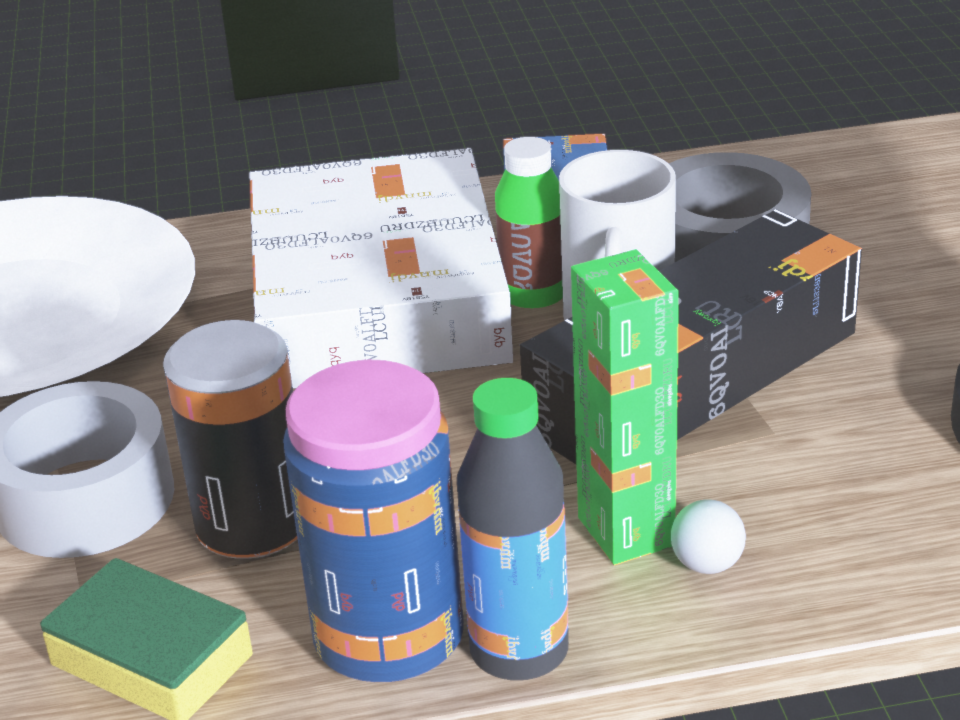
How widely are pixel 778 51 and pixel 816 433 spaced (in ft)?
8.64

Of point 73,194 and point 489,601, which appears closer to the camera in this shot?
point 489,601

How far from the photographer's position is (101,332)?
115.8cm

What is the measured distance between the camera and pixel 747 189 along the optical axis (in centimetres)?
121.9

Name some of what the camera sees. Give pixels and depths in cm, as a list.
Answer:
- bottle (513, 537): 82.2 cm

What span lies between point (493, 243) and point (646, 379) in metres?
0.27

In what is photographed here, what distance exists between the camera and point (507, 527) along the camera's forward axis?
2.687 feet

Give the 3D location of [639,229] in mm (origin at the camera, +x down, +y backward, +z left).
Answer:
(-81, -1071, -99)

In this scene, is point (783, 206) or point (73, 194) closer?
point (783, 206)

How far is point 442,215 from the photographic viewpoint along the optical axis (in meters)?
1.16

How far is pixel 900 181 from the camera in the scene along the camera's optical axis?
1278 mm

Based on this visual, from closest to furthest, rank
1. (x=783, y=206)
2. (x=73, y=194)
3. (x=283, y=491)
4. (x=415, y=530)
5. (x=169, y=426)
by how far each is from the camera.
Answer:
(x=415, y=530) < (x=283, y=491) < (x=169, y=426) < (x=783, y=206) < (x=73, y=194)

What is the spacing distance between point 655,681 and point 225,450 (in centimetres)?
25.5

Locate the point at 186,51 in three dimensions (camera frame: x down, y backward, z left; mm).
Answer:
(-663, -3704, 630)

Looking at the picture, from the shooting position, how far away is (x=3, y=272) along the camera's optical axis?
1.23m

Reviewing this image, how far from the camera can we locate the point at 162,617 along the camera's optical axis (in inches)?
34.80

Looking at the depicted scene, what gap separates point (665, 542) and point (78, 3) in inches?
130.31

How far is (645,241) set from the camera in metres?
1.08
